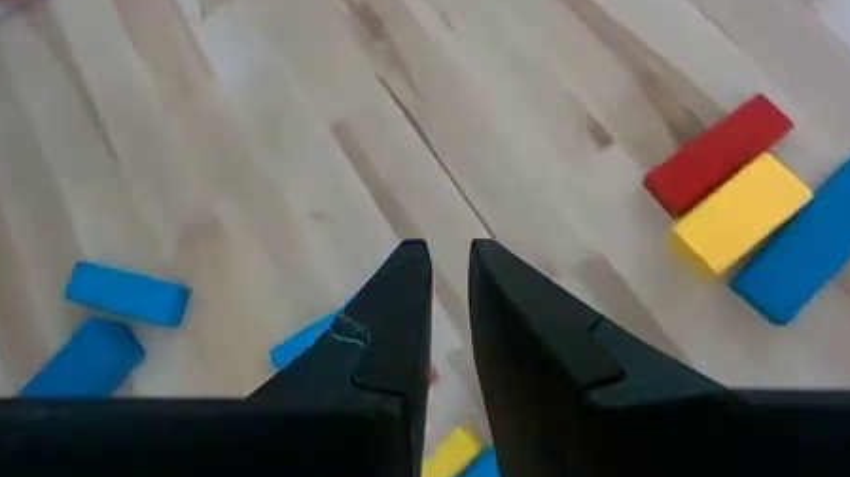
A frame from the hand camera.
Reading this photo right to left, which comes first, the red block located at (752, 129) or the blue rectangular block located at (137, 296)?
the red block
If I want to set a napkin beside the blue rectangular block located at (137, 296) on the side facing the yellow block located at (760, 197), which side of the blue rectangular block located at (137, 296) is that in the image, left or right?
right
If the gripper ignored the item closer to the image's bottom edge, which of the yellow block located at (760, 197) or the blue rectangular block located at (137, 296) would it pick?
the yellow block
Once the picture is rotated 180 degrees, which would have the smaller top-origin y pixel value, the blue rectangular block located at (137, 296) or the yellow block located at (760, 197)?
the blue rectangular block
